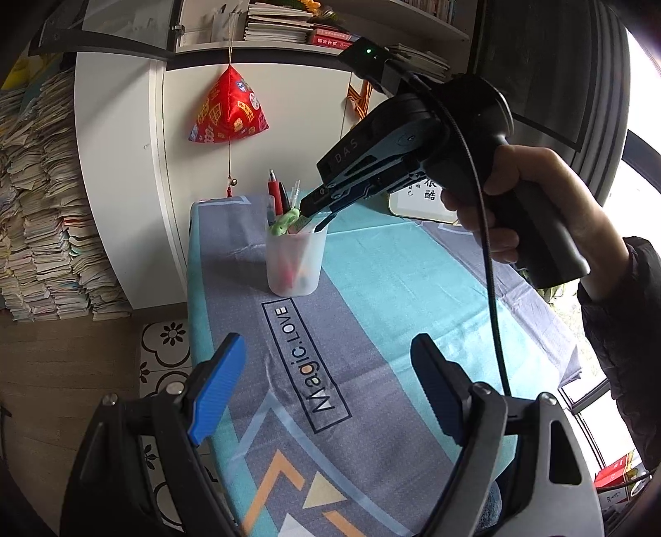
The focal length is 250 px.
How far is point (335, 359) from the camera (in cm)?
25.2
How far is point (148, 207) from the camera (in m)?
0.540
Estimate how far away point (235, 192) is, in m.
0.690
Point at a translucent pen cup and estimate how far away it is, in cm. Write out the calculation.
Pixel: (294, 256)
Opposite edges: (266, 263), (322, 261)
Size in the image = √((322 − 266)² + (263 − 261)²) = 56 px
Real size ≈ 6.4 cm
Depth = focal length × real size ÷ size in the image = 250 × 6.4 ÷ 56 = 28.6 cm
